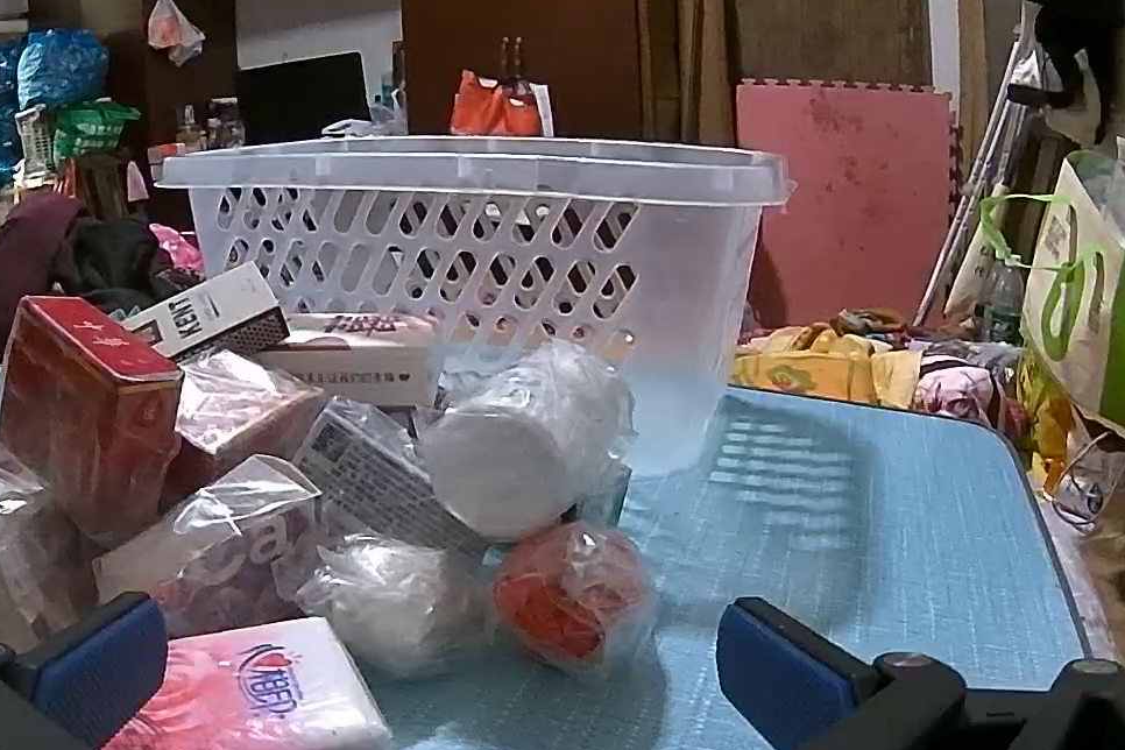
Prompt: Measuring distance in pixels from the image's bottom edge, which of the pink tissue pack or the red wrapped ball is closer?
Response: the pink tissue pack

Prompt: Which is safer from a crop that removes the bottom part of the photo, the red wrapped ball or the pink tissue pack?
Response: the red wrapped ball

Prompt: If the pink tissue pack is dragged toward the red wrapped ball, which side of the pink tissue pack trails, right or left?
Response: left

Prompt: If you cut the picture in two and binned the half with the pink tissue pack, which half, right or left, did you bin?
Response: left

